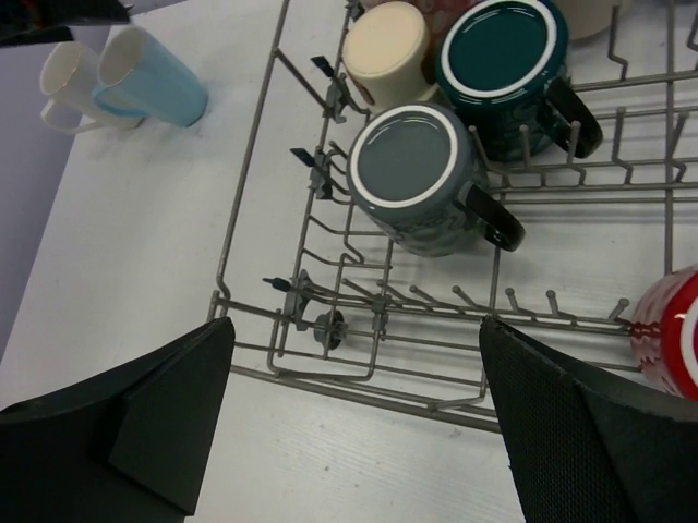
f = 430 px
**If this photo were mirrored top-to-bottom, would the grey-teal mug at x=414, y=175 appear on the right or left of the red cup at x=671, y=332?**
left

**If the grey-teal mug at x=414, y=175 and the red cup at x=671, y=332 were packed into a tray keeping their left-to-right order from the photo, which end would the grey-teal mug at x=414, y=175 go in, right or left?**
left

